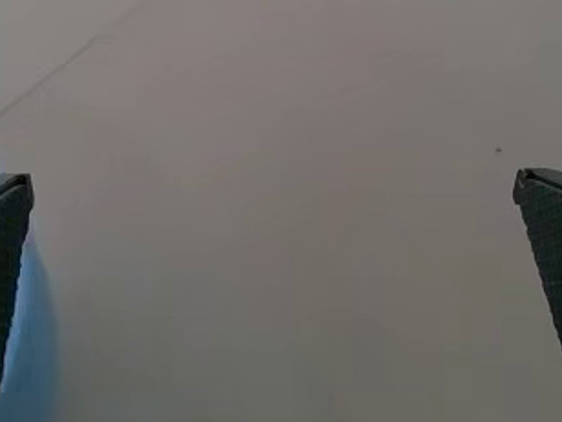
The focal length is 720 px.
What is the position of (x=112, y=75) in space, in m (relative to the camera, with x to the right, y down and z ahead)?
(-0.070, -0.056, 0.288)

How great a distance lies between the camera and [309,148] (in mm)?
238

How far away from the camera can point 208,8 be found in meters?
0.30

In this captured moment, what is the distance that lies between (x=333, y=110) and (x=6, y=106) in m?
0.14

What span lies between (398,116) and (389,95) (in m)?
0.01

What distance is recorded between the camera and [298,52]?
10.53 inches

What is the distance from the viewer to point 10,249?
90mm

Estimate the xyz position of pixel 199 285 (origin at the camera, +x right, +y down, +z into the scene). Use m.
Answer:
(-0.024, 0.022, 0.216)

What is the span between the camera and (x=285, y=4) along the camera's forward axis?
0.29 meters

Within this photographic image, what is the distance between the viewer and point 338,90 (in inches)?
9.86

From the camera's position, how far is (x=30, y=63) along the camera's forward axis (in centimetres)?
30.8

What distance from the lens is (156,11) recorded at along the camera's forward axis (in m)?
0.31

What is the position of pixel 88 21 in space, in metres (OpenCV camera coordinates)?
(-0.088, -0.087, 0.316)

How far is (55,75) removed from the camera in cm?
29.8
